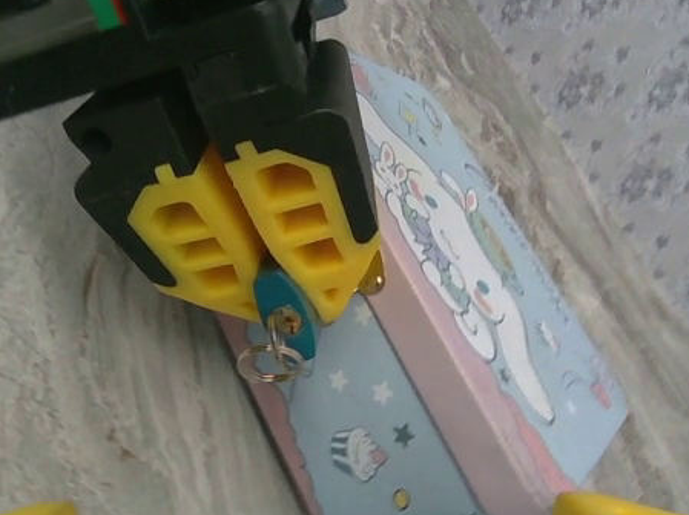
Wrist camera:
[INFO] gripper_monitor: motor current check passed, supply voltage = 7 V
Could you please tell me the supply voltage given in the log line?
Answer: 7 V
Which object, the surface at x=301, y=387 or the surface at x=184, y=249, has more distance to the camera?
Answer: the surface at x=301, y=387
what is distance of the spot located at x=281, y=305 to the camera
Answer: 0.144 meters
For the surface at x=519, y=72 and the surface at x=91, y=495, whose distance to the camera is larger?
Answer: the surface at x=519, y=72
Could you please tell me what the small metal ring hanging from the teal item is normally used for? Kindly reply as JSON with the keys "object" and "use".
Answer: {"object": "metal ring", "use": "holding keys or small tags together"}
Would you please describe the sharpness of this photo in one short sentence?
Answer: The photo looks slightly soft and grainy rather than crisp.
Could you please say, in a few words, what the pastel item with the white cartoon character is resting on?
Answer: On a marble-patterned surface
